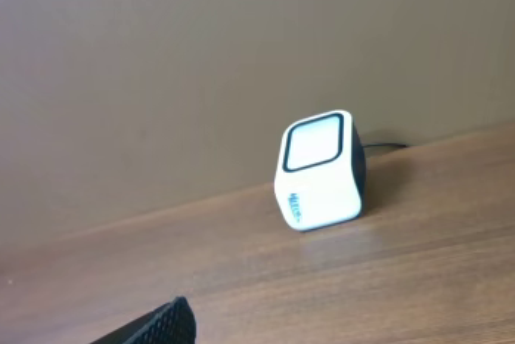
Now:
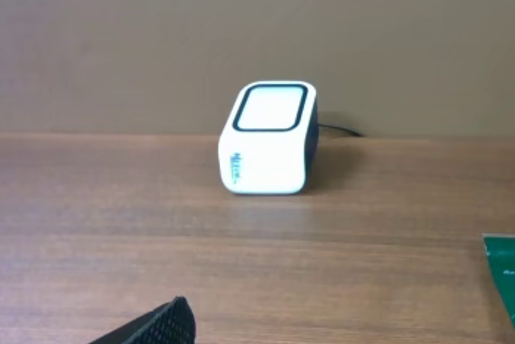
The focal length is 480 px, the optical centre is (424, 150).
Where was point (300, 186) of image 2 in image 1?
[358, 209]
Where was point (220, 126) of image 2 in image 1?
[272, 171]
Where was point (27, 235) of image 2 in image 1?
[132, 312]
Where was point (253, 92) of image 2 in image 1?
[294, 132]
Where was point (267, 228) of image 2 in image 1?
[336, 256]
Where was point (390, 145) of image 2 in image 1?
[436, 148]
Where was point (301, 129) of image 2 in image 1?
[346, 155]
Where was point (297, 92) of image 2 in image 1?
[334, 121]
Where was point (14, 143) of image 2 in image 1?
[106, 233]
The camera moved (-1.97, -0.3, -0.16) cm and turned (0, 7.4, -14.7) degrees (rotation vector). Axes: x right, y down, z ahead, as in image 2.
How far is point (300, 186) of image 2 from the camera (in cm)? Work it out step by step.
Match in image 1: (358, 209)
Lens distortion: small
Corrected for the turn = (358, 209) rotated by (0, -7.4, 14.7) degrees = (281, 183)
Shift in x = 281 - 300 = -19 px
Pixels from centre = 281 - 424 = -143 px
Depth = (focal length * move right - pixels from centre * move ahead) / shift = (480 * (-1.97) - (-143) * (-0.16)) / (-19) = (-945.6 - 22.88) / (-19) = -968.48 / (-19) = 51.0 cm
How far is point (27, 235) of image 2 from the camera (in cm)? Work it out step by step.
Match in image 1: (132, 312)
Lens distortion: too large to triangulate
Estimated depth ~ 44.0 cm
